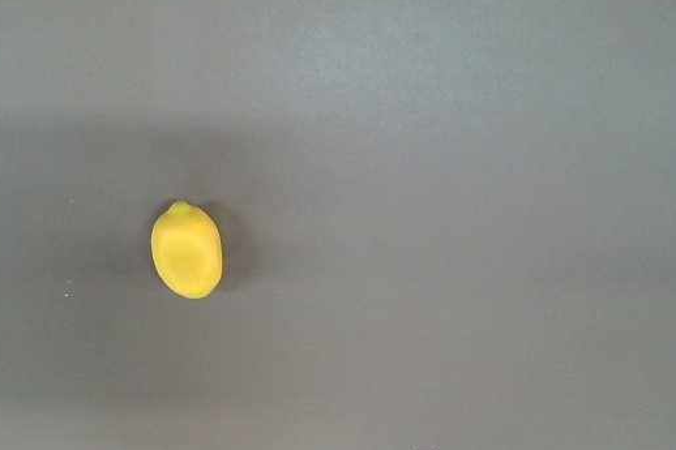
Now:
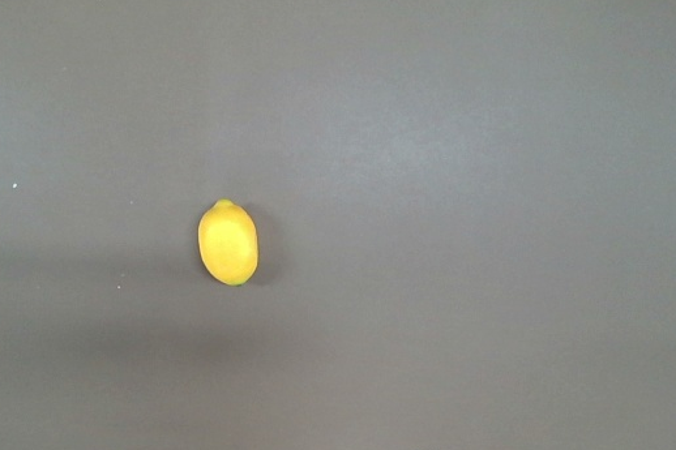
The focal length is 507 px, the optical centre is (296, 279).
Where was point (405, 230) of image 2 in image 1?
[392, 229]
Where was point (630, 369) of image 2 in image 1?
[628, 371]
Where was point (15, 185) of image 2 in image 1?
out of view
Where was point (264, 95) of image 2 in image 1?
[223, 70]
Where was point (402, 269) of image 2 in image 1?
[388, 272]
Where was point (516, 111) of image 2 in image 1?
[527, 89]
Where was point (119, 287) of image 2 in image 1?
[67, 295]
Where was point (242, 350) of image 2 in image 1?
[210, 359]
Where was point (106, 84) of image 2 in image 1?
[25, 55]
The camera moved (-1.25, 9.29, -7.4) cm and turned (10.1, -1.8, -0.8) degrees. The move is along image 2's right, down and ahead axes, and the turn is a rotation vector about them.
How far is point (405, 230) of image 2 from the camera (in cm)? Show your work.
In image 1: (392, 229)
Lens distortion: small
Without the rotation = (392, 229) rotated by (-10.1, 1.8, 0.8) degrees = (409, 320)
Disparity in y = 320 - 230 = 90 px
Pixels from centre = 320 - 279 = 41 px
Depth = (focal length · move down - pixels from centre · move ahead) / disparity = (507 · 9.29 - 41 · (-7.4)) / 90 = (4710.03 - (-303.4)) / 90 = 5013.43 / 90 = 55.7 cm
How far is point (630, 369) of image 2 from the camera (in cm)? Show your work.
In image 1: (628, 371)
Lens distortion: small
Without the rotation = (628, 371) rotated by (-10.1, 1.8, 0.8) degrees = (667, 476)
Disparity in y = 476 - 369 = 107 px
Pixels from centre = 476 - 279 = 197 px
Depth = (focal length · move down - pixels from centre · move ahead) / disparity = (507 · 9.29 - 197 · (-7.4)) / 107 = (4710.03 - (-1457.8)) / 107 = 6167.83 / 107 = 57.6 cm
